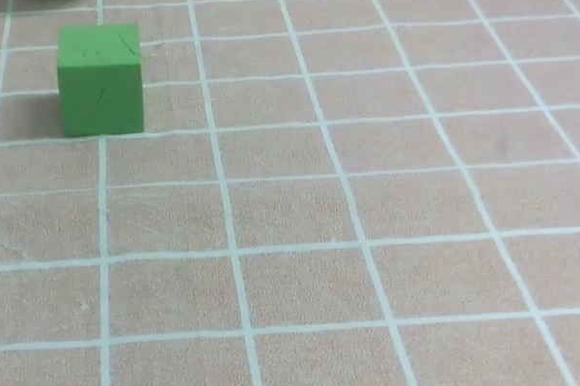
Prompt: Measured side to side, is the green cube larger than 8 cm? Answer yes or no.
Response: no

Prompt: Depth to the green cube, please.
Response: approximately 37.3 cm

